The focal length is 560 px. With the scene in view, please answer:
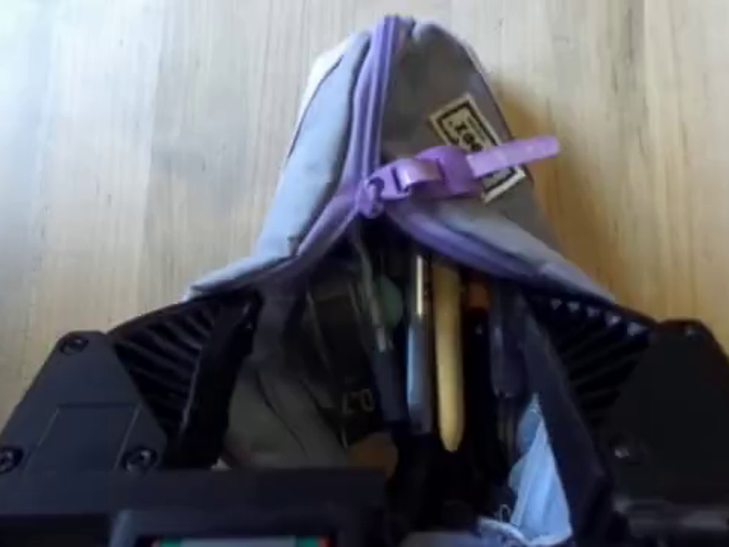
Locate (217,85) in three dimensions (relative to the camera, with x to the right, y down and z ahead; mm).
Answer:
(-69, -89, 263)

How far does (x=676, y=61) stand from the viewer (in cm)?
25.4

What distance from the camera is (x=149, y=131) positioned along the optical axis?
0.857ft

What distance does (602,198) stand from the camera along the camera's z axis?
0.812 feet

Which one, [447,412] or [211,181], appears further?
[211,181]

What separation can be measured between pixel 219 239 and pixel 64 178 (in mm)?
79

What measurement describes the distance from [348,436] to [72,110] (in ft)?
0.650

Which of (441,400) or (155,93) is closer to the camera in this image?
(441,400)

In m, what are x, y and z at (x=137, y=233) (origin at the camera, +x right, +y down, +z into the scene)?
(-0.103, -0.018, 0.255)

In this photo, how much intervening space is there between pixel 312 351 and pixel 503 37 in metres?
0.171

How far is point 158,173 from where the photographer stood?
0.848ft

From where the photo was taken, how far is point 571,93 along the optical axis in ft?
0.835

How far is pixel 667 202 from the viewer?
0.807 feet

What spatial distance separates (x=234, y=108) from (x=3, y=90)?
0.365ft

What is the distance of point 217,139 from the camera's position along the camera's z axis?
0.259m

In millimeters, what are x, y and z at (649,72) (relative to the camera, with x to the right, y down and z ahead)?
(133, -94, 254)

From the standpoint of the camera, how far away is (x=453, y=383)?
214 millimetres

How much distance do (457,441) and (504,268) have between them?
0.071 m

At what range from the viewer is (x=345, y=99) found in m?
0.214

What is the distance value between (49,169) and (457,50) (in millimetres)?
193
